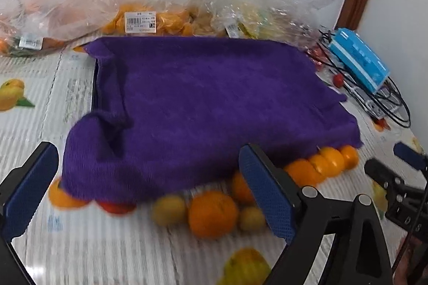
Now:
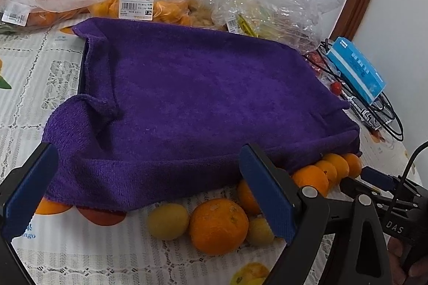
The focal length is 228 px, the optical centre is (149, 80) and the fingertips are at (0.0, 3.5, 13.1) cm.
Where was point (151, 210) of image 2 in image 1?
[156, 202]
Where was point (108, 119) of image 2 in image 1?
[119, 128]
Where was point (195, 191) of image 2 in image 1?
[195, 184]
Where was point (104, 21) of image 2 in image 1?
[111, 40]
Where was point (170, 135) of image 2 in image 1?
[173, 138]
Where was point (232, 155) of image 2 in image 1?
[230, 153]
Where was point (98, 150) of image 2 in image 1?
[111, 154]
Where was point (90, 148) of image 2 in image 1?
[104, 154]
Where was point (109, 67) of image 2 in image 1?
[118, 81]
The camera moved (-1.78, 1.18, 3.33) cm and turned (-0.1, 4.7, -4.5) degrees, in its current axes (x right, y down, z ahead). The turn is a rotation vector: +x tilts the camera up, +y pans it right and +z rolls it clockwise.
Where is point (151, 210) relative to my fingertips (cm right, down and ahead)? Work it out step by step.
Match in image 1: (156, 202)
Lens distortion: significant, but it mostly cancels in the depth
Without the rotation = (156, 202) rotated by (0.1, -4.7, 4.5) degrees = (128, 201)
Shift in x = 128 - 151 = -23 px
Pixels from centre = 128 - 149 = -21 px
Depth = (focal length · move right - pixels from centre · move ahead) / shift = (228 · (-1.78) - (-21) · 3.33) / (-23) = (-405.84 - (-69.93)) / (-23) = -335.91 / (-23) = 14.6 cm
Right of the camera ≈ 0.1 cm
Down from the camera ≈ 9.5 cm
Offset = (right, down, depth) - fingertips = (0.1, 9.5, 14.6) - (0.0, 3.5, 13.1) = (0.1, 6.0, 1.5) cm
Would closing now pinch that exact spot? no
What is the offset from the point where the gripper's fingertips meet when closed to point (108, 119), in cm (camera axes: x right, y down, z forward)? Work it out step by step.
Match in image 1: (119, 128)
Lens distortion: small
Without the rotation = (119, 128) rotated by (0.1, -4.7, 4.5) degrees = (96, 125)
Shift in x = 96 - 108 = -12 px
Pixels from centre = 96 - 149 = -53 px
Depth = (focal length · move right - pixels from centre · move ahead) / shift = (228 · (-1.78) - (-53) · 3.33) / (-12) = (-405.84 - (-176.49)) / (-12) = -229.35 / (-12) = 19.1 cm
Right of the camera = (x - centre x) · depth / focal length = (108 - 149) · 19.1 / 228 = -3.4 cm
Down from the camera = (y - centre y) · depth / focal length = (119 - 80) · 19.1 / 228 = 3.3 cm
Offset = (right, down, depth) - fingertips = (-3.4, 3.3, 19.1) - (0.0, 3.5, 13.1) = (-3.4, -0.2, 6.0) cm
Would closing now pinch that exact spot? no
